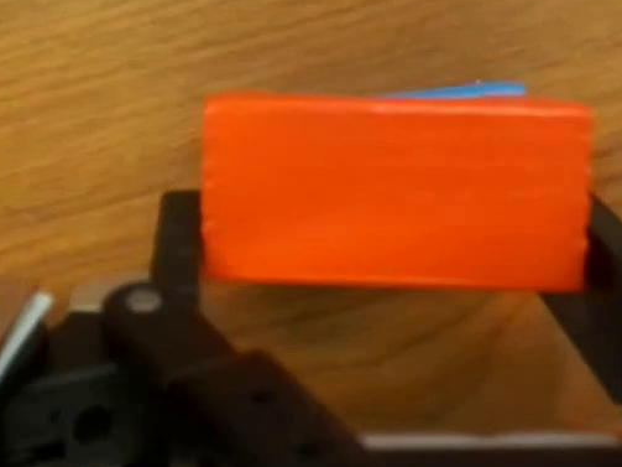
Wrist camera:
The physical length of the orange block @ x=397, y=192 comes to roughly 6 centimeters.
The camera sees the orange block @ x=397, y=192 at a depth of 15 centimeters.
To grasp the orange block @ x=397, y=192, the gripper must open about 3 centimeters.
